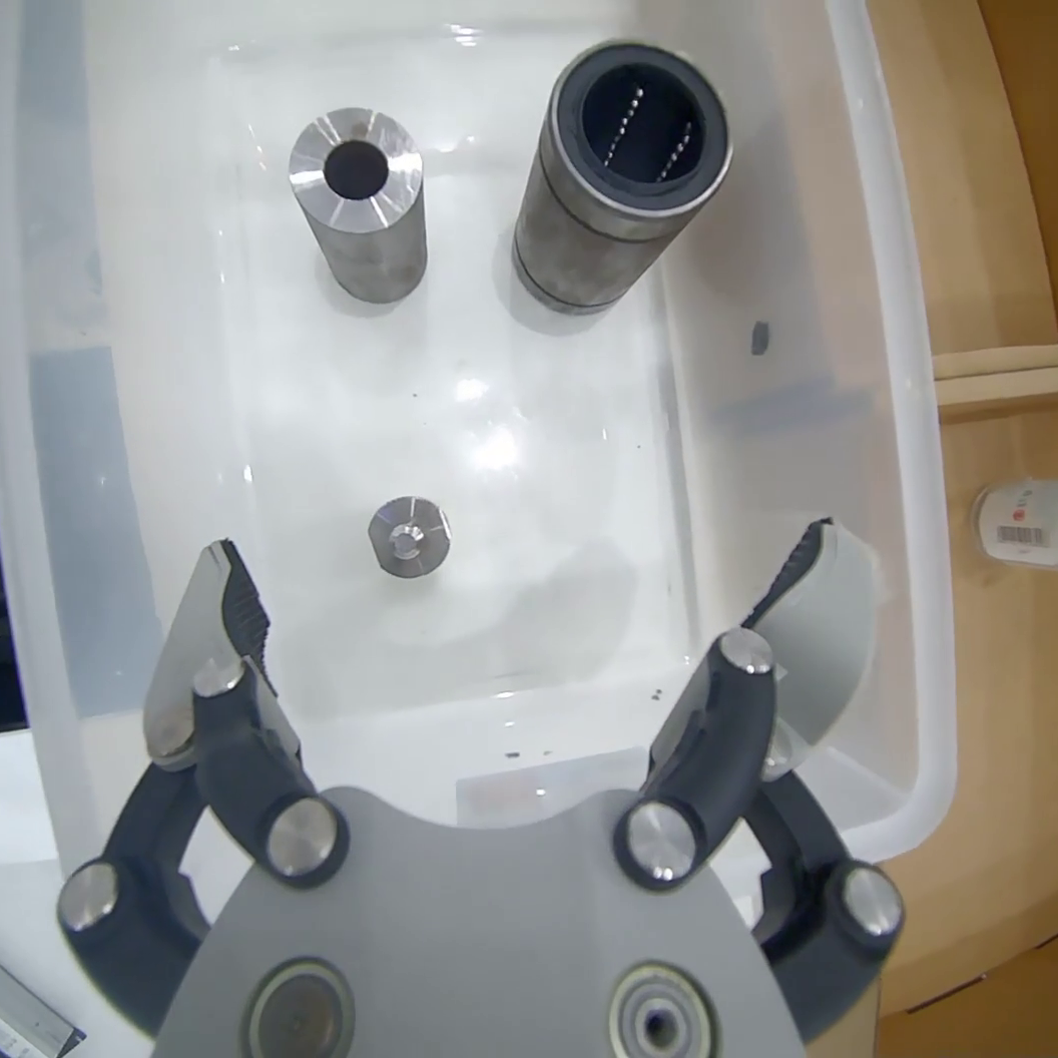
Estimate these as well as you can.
3 cm of clearance, enough for the bore? Yes or no? Answer: yes
How far is the bore at (356, 170) located from the small steel stud at (411, 536) (cm)? Answer: 10.9
